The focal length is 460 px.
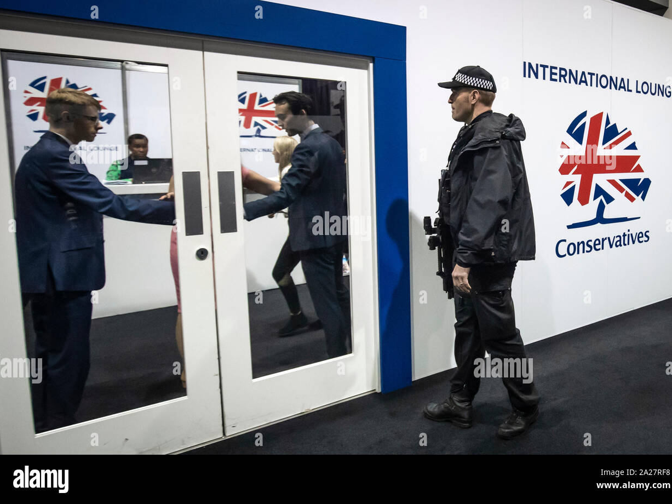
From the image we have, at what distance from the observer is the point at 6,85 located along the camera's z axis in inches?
68.4

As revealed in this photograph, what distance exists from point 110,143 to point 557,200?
3.02m

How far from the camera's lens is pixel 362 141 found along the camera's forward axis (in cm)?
257

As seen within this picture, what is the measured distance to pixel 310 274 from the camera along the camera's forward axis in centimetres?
249

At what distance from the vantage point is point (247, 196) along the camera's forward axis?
227 centimetres

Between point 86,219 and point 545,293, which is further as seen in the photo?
point 545,293

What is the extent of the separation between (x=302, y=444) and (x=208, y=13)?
2004 millimetres

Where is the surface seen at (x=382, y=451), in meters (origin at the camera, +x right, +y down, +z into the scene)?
(0.21, 0.92, 2.12)

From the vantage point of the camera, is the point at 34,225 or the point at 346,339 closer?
the point at 34,225

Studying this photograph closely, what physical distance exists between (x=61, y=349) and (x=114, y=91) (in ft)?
3.59

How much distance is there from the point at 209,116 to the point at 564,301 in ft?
9.69

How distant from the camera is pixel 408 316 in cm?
275

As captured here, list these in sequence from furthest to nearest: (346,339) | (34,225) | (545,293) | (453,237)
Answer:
1. (545,293)
2. (346,339)
3. (453,237)
4. (34,225)

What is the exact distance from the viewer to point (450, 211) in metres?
2.18

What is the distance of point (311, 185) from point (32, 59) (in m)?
1.29

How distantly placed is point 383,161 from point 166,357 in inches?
59.4

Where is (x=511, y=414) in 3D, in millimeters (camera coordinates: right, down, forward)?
(859, 795, 2245)

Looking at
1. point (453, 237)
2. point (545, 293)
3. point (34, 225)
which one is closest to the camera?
point (34, 225)

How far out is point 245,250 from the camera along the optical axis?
2271 mm

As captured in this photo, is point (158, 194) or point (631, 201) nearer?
point (158, 194)

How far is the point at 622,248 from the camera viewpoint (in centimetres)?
399

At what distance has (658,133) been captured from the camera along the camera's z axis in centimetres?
425

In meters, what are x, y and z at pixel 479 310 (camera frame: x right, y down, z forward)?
(0.66, 0.27, 2.10)
